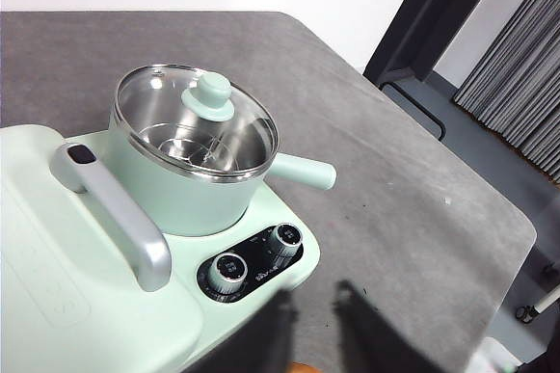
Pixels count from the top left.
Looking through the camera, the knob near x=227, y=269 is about 40.1 centimeters away.
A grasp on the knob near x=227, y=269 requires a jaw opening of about 3.2 centimeters.
